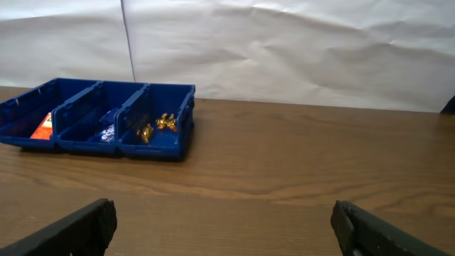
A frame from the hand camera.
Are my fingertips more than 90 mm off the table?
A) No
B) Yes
B
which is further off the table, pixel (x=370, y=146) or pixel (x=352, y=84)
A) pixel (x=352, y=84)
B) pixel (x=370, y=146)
A
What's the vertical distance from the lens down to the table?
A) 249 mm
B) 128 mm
A
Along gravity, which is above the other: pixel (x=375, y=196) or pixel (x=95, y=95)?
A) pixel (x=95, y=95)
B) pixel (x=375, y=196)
A
